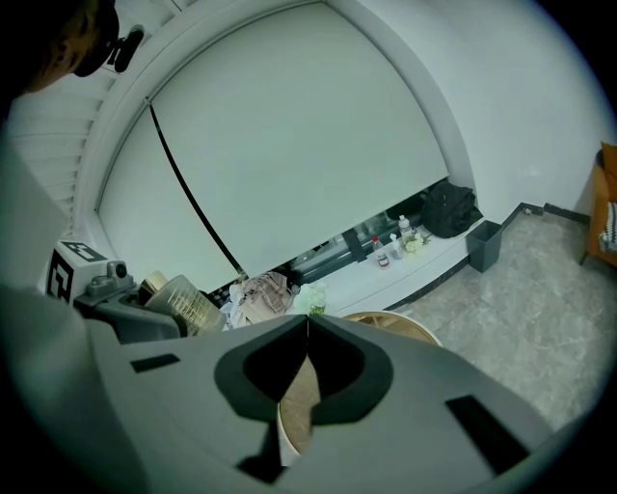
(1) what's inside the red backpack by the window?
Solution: The bag there is black, and its contents aren't visible.
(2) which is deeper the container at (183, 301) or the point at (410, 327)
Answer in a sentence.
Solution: Between the container at (183, 301) and the point at (410, 327), the one lying at greater depth is the point at (410, 327).
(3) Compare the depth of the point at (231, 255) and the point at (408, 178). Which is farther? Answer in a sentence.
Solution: Between the point at (231, 255) and the point at (408, 178), the one lying at greater depth is the point at (231, 255).
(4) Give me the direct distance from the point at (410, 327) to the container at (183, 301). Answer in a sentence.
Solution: In the real scene, the point at (410, 327) and the container at (183, 301) are separated by 0.651 meters, point to point.
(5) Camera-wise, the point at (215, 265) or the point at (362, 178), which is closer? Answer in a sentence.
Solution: Between the point at (362, 178) and the point at (215, 265), the nearer to the camera turns out to be the point at (362, 178).
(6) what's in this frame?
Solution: A fisheye wrist view of a room, with gripper jaws in front and a wide window covered by pale blinds behind a sill with assorted items on it.
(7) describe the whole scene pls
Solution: A gripper with dark-lined jaws fills the bottom of a fisheye view, with a round light-brown surface partly visible behind it. Beyond it, a ledge under large pale window shades holds bottles, a dark bag and some pale flowers. On the right there's a grey tiled floor with a bin and part of an orange-brown chair, and on the left a white box with a black marker pattern.
